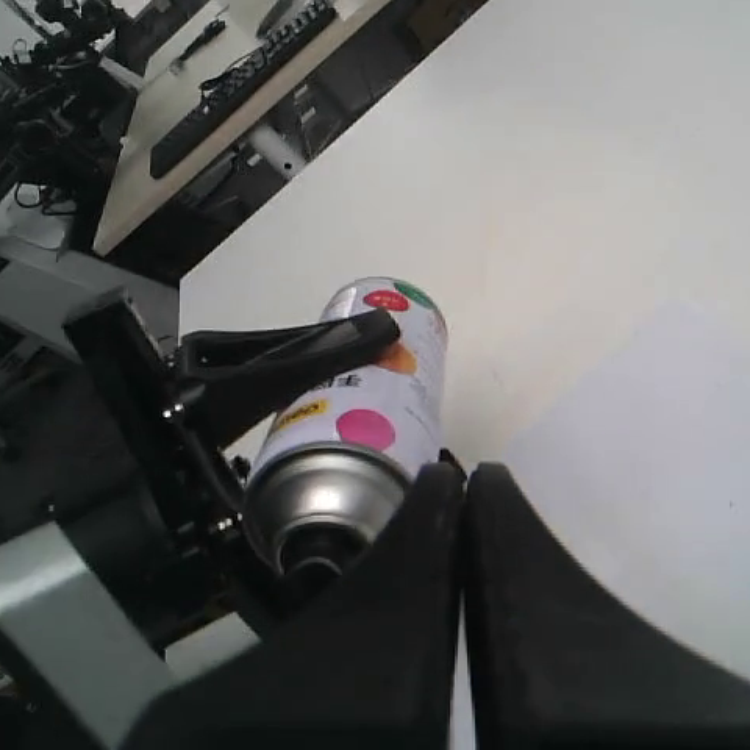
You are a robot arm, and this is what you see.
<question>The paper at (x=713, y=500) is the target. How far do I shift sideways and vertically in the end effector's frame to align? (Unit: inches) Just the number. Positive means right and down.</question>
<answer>+4.3, +4.1</answer>
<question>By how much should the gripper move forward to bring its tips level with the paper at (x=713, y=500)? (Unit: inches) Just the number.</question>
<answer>7.1</answer>
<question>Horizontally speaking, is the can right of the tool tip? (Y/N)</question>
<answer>N</answer>
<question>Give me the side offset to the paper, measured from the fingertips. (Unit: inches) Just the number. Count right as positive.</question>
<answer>+4.3</answer>
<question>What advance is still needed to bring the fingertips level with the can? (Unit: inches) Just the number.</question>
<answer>4.3</answer>
